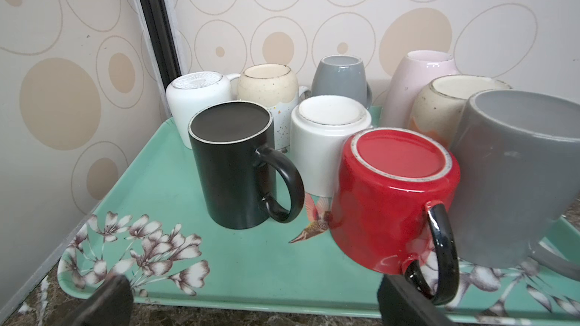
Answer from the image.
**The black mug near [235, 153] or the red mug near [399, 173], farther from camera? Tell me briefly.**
My answer is the black mug.

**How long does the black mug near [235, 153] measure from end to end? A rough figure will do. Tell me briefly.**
It comes to about 5 inches.

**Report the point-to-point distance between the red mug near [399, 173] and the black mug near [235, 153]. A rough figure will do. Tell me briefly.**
About 5 inches, straight-line.

